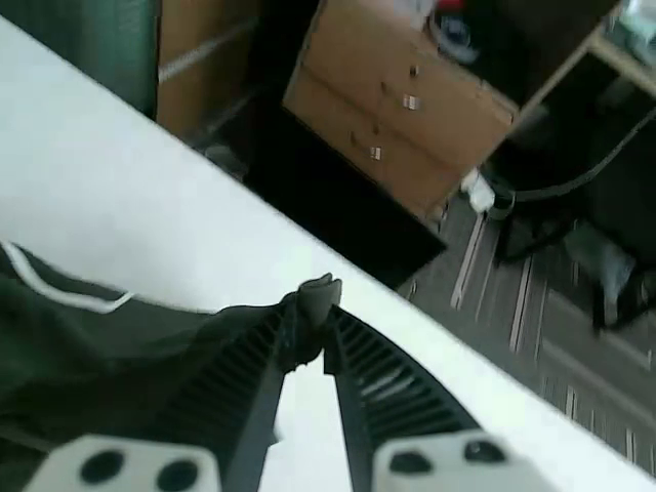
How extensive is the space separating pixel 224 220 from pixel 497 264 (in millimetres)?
1324

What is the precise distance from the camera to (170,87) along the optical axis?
124.4 cm

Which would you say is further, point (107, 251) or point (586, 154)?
point (586, 154)

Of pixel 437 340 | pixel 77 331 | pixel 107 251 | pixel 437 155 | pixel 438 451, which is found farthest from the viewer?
pixel 437 155

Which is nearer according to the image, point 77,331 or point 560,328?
point 77,331

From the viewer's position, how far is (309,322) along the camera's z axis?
0.14 m

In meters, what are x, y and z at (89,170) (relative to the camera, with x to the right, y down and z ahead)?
(-0.217, -0.066, 0.406)

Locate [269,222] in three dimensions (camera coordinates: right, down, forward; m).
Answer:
(-0.067, -0.023, 0.452)

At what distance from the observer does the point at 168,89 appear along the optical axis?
1.24 meters

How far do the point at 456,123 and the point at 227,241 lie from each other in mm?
835

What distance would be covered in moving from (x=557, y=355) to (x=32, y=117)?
1.51 metres

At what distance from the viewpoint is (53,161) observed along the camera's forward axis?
39.7 cm

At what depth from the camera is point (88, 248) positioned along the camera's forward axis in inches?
14.53

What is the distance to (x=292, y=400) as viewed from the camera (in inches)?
14.59

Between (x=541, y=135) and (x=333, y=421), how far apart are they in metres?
1.78

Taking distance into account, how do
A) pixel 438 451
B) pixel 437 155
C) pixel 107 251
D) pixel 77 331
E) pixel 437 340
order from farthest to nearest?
pixel 437 155, pixel 437 340, pixel 107 251, pixel 77 331, pixel 438 451

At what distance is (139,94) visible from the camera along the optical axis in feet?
3.93

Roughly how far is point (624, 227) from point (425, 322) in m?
1.20

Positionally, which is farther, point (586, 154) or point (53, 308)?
point (586, 154)

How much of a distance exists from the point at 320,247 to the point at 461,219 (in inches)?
49.52

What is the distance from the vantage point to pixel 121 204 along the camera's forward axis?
0.40 meters

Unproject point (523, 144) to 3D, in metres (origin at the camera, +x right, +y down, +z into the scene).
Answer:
(0.761, -0.420, 1.900)

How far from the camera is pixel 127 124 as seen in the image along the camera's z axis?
17.64 inches
